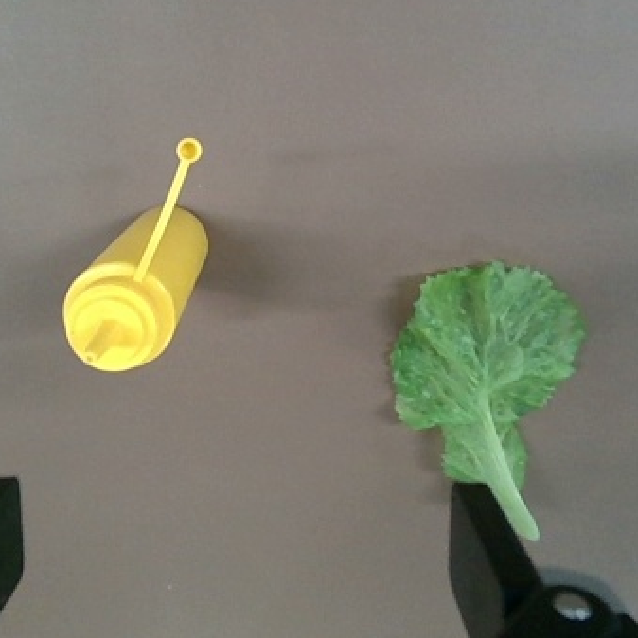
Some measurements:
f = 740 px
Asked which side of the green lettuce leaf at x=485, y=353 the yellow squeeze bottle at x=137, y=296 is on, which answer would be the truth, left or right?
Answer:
left
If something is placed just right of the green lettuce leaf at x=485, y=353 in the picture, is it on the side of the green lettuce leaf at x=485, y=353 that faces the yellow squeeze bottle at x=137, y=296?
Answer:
no
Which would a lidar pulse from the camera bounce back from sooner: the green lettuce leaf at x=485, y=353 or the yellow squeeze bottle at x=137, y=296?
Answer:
the yellow squeeze bottle
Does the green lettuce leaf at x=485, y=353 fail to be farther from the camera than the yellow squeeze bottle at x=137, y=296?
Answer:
no
